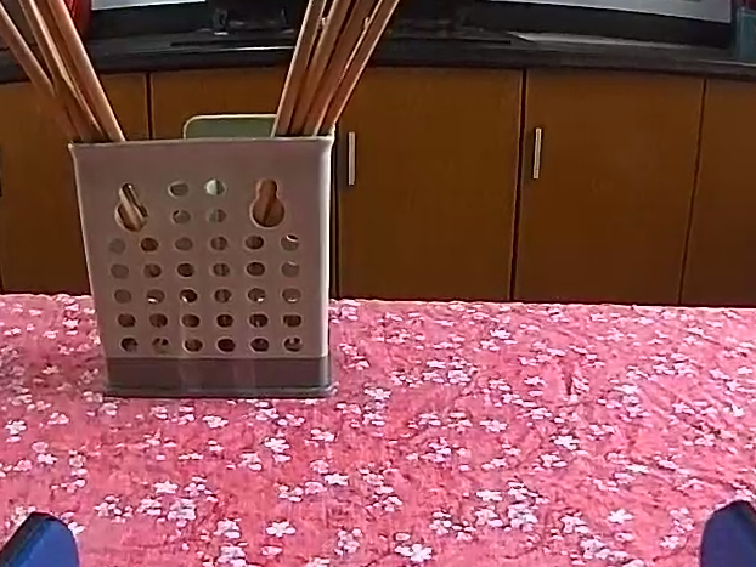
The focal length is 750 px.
Q: What's the depth to the perforated beige utensil holder?
[A] 55cm
[B] 25cm
[C] 37cm
A: C
Q: Does the perforated beige utensil holder measure wider than 20cm across?
[A] Yes
[B] No
A: B
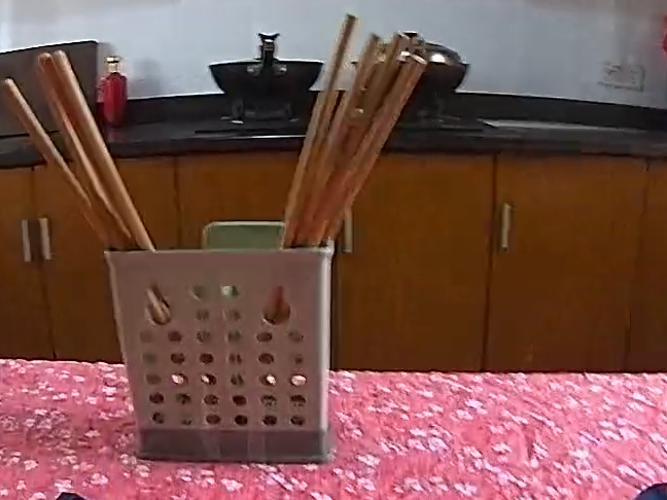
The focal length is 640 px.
Q: What's the depth to the perforated beige utensil holder?
[A] 37cm
[B] 80cm
[C] 17cm
[D] 171cm
A: A
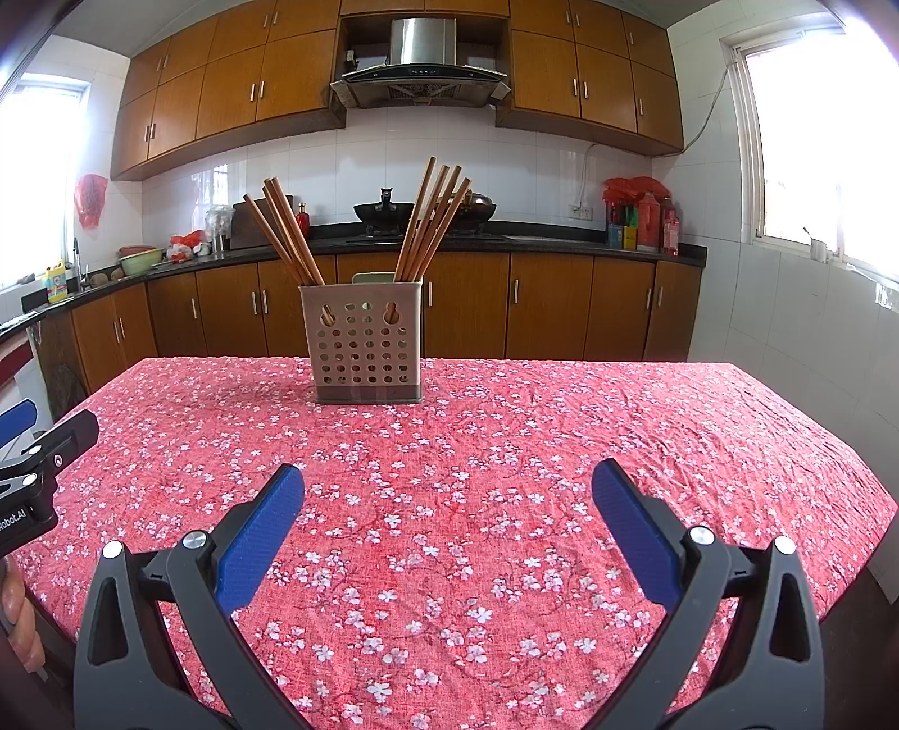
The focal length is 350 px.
Q: What's the depth to the chopstick at pixel (398,274)?
[A] 35cm
[B] 76cm
A: A
